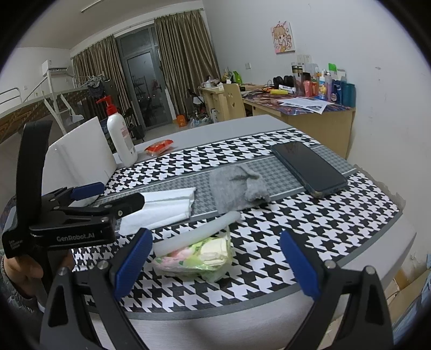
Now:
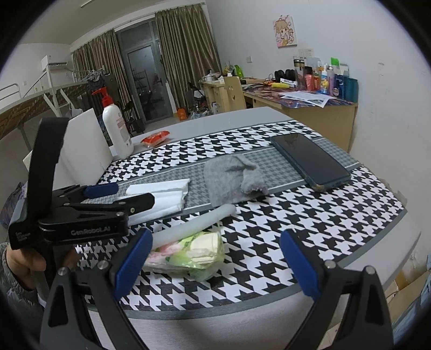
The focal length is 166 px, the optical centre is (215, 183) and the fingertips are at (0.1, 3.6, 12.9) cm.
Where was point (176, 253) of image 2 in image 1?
[188, 257]
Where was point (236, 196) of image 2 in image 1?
[240, 203]
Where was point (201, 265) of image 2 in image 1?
[212, 267]
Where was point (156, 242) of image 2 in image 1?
[167, 247]
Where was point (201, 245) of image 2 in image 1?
[211, 250]
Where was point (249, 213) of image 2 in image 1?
[253, 219]
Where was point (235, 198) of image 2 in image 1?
[239, 205]
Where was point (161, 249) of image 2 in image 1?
[173, 254]
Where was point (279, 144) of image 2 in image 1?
[279, 153]
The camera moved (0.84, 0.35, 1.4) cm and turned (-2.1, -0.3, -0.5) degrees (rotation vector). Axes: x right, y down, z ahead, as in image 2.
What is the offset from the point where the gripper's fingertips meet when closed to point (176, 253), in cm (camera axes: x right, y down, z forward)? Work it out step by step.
Match in image 1: (188, 257)
Lens distortion: small
Corrected for the turn = (188, 257) rotated by (2.1, 0.3, 0.5) degrees = (189, 250)
Disparity in x = 189 - 176 = 13 px
Pixels from centre = 189 - 215 = -26 px
Depth = (focal length * move right - pixels from centre * move ahead) / disparity = (166 * 0.84 - (-26) * 1.4) / 13 = (139.44 - (-36.4)) / 13 = 175.84 / 13 = 13.5 cm
Right of the camera ≈ -3.4 cm
Down from the camera ≈ 6.2 cm
Offset = (right, down, depth) - fingertips = (-3.4, 6.2, 13.5) - (0.1, 3.6, 12.9) = (-3.5, 2.6, 0.6) cm
If I closed now, would that point be between the fingertips? no
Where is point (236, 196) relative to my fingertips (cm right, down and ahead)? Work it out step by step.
Match in image 1: (240, 203)
Lens distortion: small
Corrected for the turn = (240, 203) rotated by (2.1, 0.3, 0.5) degrees = (241, 197)
Disparity in x = 241 - 236 = 5 px, too small to triangulate
Estimated depth ≈ 19.9 cm
Right of the camera = (x - centre x) * depth / focal length = (236 - 215) * 19.9 / 166 = 2.5 cm
Down from the camera = (y - centre y) * depth / focal length = (196 - 183) * 19.9 / 166 = 1.6 cm
Offset = (right, down, depth) - fingertips = (2.5, 1.6, 19.9) - (0.1, 3.6, 12.9) = (2.4, -2.0, 7.0) cm
If I closed now, would that point be between the fingertips? no
